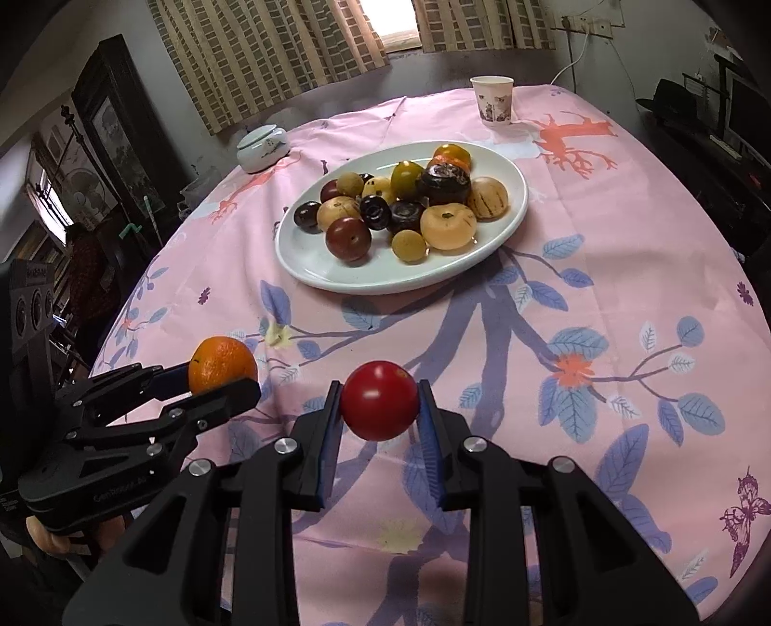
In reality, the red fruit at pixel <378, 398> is 0.031 m wide.
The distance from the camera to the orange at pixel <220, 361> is 0.140 m.
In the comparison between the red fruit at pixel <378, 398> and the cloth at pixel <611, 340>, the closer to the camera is the red fruit.
